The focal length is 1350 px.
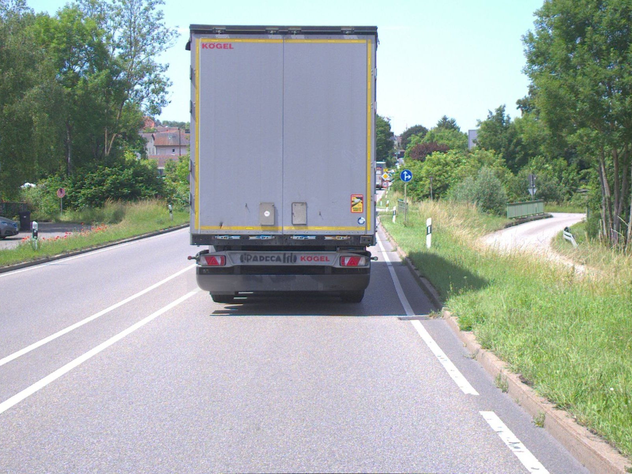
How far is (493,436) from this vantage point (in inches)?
362

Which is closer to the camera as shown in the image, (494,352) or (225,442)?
(225,442)

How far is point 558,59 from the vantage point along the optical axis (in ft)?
188

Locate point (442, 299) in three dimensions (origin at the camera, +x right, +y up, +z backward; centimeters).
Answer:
(201, -99, -2146)

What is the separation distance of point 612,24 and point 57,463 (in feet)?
166

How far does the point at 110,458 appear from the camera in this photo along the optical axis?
27.5 feet

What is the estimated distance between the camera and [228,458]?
27.3 ft

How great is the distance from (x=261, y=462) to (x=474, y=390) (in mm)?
3605

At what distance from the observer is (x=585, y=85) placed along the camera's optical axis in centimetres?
5509

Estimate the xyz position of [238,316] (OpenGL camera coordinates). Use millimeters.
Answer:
(-1065, -1081, -18543)

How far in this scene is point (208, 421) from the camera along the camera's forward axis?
963 centimetres

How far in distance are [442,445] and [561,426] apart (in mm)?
897

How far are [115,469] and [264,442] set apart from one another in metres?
1.22

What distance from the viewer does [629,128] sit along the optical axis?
5495 centimetres

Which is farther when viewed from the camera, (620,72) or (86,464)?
(620,72)

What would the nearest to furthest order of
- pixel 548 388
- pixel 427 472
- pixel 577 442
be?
pixel 427 472
pixel 577 442
pixel 548 388

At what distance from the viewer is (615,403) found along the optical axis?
8845 millimetres

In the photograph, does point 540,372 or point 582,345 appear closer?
point 540,372

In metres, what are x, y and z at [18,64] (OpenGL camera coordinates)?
(-17.55, 10.10, -80.02)

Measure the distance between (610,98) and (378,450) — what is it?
51.1 metres

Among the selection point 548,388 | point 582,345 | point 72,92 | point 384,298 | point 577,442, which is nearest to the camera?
point 577,442

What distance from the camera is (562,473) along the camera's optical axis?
7.90m

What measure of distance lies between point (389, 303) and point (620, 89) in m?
39.1
